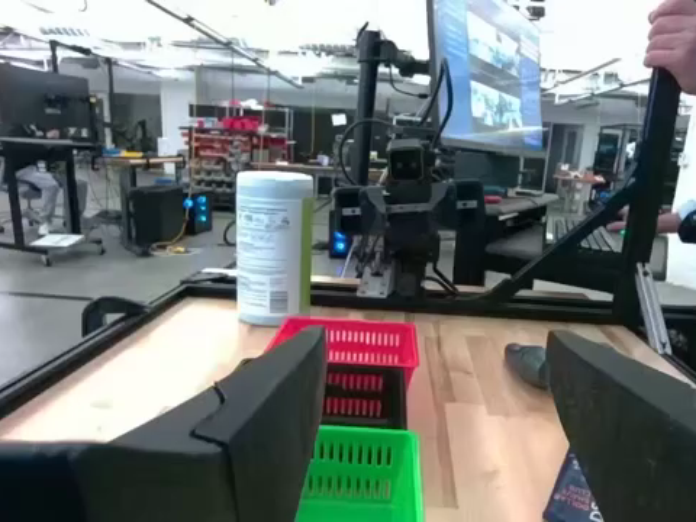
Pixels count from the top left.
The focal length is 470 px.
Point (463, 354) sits 682 mm from the camera.
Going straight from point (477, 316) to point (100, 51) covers 5973 mm.
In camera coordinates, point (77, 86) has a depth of 4523 mm.
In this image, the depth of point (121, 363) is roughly 616 mm.
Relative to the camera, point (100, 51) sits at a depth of 5453 mm.
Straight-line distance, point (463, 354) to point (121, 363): 459 mm.
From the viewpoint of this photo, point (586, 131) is 4704 mm away.
